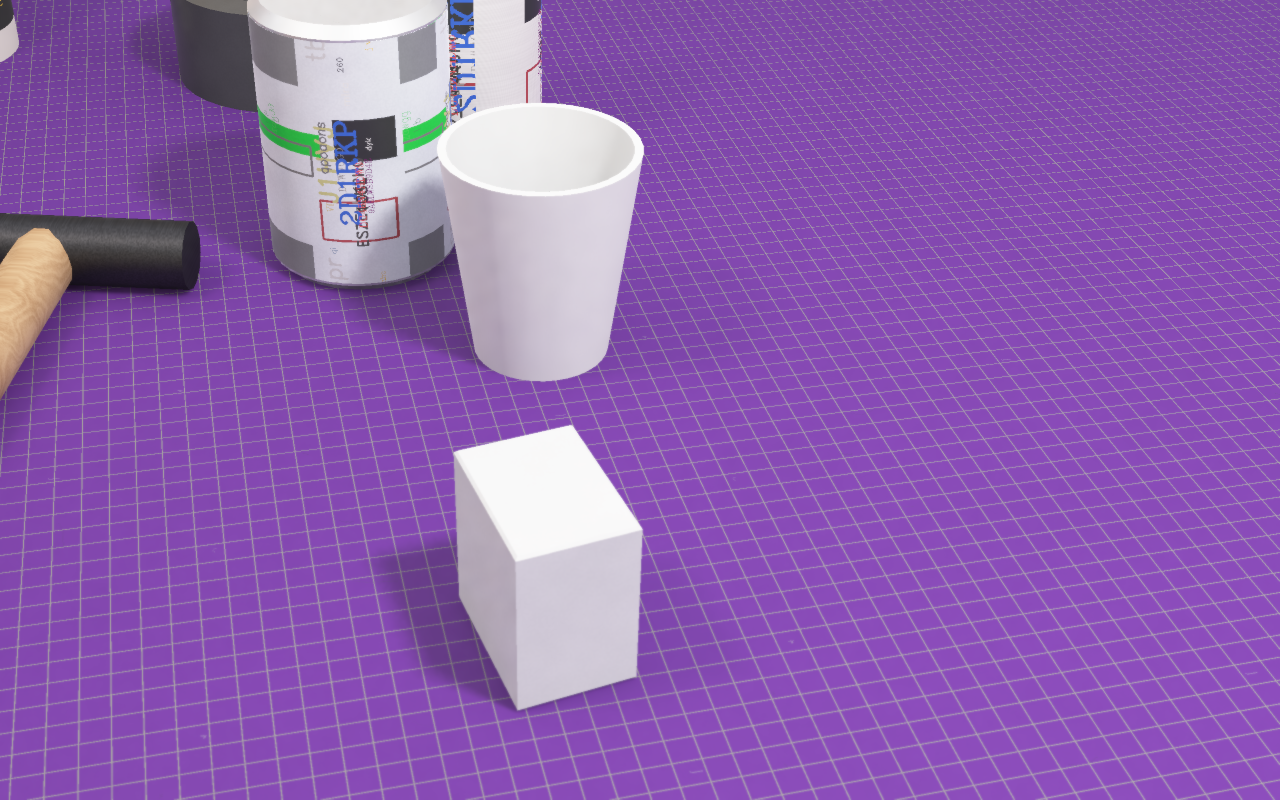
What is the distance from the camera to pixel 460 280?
2.207 feet

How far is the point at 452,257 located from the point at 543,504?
243 millimetres

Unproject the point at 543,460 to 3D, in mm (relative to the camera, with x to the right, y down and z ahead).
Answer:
(-28, 17, 482)

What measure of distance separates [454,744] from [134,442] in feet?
0.600

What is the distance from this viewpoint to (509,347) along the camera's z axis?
1.994ft

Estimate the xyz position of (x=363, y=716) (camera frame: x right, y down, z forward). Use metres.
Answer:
(-0.078, 0.089, 0.476)

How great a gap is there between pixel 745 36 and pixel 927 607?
445 mm

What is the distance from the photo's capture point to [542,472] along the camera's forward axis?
18.80 inches

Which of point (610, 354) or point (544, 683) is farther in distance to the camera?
point (610, 354)

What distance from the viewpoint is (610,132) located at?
61.0 centimetres

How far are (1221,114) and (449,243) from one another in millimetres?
396

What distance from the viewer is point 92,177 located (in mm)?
734

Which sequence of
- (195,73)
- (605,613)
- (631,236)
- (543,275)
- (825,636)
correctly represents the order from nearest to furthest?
(605,613) < (825,636) < (543,275) < (631,236) < (195,73)

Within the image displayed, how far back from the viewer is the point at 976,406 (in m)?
0.612

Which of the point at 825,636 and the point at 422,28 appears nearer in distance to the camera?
the point at 825,636

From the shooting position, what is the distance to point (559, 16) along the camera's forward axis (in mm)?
898

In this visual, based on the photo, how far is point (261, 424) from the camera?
589 millimetres

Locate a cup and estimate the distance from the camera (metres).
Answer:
(540, 240), 0.573 metres
